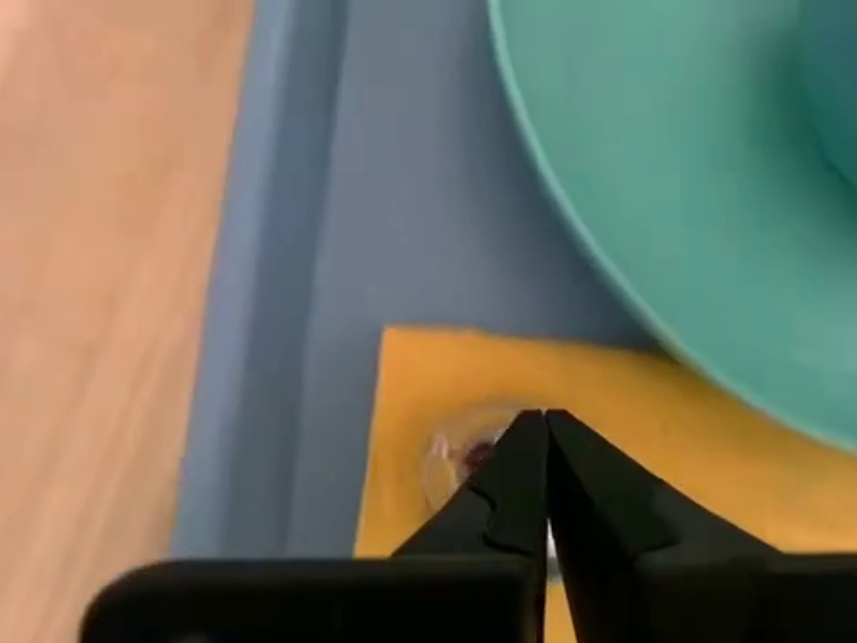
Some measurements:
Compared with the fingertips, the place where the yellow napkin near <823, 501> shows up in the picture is lower.
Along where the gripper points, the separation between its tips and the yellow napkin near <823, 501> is 0.042 metres.
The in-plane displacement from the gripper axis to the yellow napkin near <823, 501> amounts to 0.087 metres right and 0.048 metres down.
